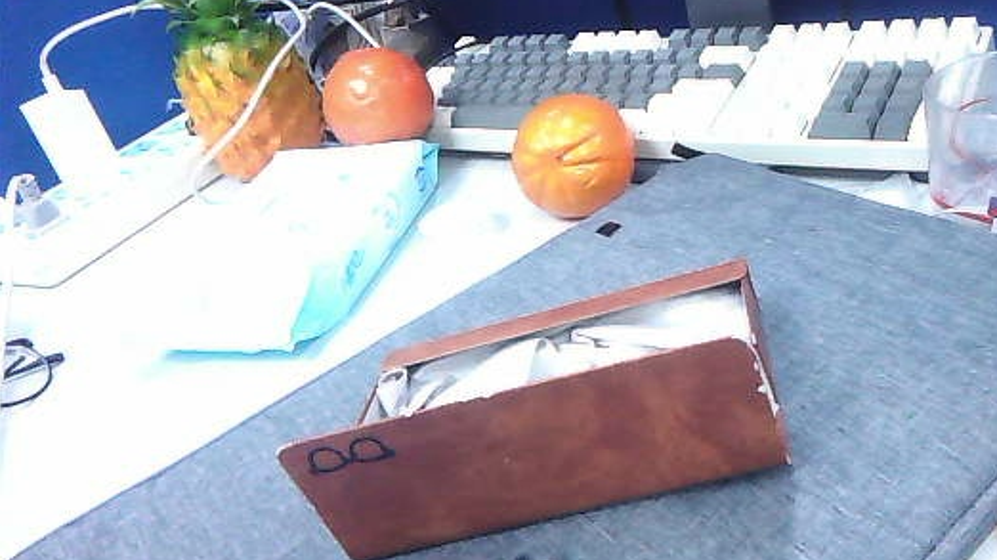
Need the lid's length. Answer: 6.2 in.
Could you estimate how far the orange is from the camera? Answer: 20.4 in.
